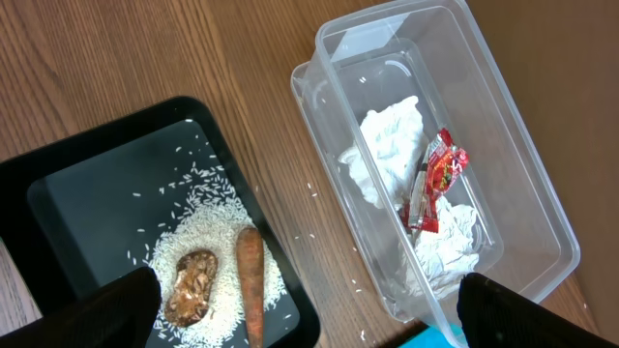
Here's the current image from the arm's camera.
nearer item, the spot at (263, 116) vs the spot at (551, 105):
the spot at (263, 116)
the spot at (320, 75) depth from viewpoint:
35cm
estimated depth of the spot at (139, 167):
30cm
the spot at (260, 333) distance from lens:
30cm
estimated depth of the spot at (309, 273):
34cm
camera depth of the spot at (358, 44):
34cm
